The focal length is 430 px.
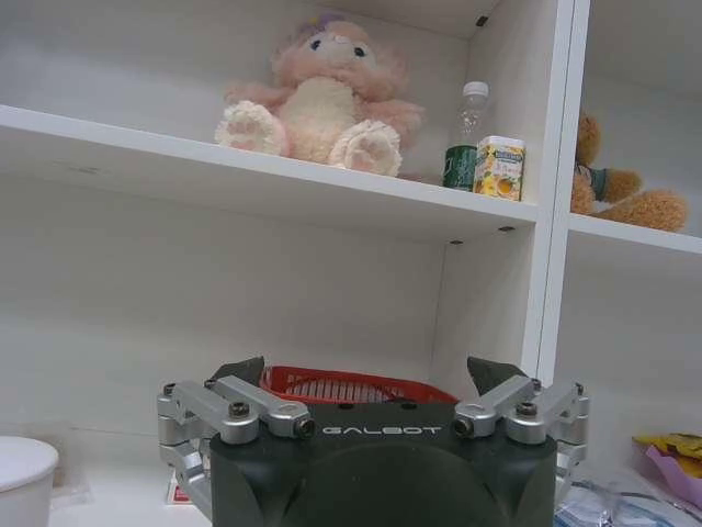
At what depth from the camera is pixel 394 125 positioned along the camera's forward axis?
519 mm

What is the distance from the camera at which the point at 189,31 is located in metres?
0.61

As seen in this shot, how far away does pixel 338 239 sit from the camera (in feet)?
2.07

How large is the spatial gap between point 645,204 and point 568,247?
0.10m

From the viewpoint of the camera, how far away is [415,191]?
0.41m

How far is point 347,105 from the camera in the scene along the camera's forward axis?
20.48 inches

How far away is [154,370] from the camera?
1.897 ft

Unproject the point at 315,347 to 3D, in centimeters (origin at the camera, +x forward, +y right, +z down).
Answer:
(61.6, -4.4, 11.7)

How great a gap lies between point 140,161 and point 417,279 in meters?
0.41

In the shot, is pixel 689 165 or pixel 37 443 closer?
pixel 37 443

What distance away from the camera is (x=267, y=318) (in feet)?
1.99

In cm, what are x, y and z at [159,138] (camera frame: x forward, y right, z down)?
(37.3, -16.4, -11.1)

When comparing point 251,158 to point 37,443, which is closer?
point 37,443

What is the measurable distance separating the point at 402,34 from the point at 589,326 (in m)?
0.56

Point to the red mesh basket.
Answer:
[355, 388]

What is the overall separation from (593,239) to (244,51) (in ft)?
1.75

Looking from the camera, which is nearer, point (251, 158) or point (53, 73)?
point (251, 158)

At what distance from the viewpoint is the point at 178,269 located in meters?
0.59
